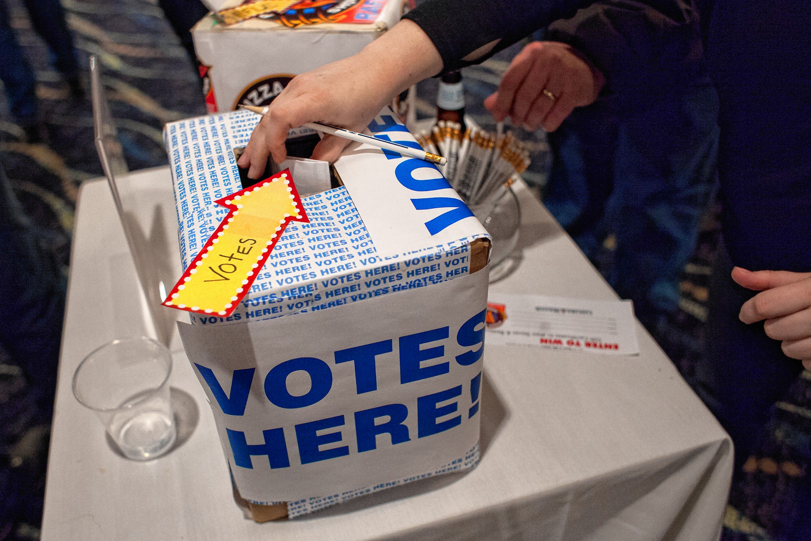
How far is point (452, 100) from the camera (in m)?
0.946
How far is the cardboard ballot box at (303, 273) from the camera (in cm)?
47.2
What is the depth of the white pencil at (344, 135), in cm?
55.6
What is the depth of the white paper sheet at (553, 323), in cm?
78.9
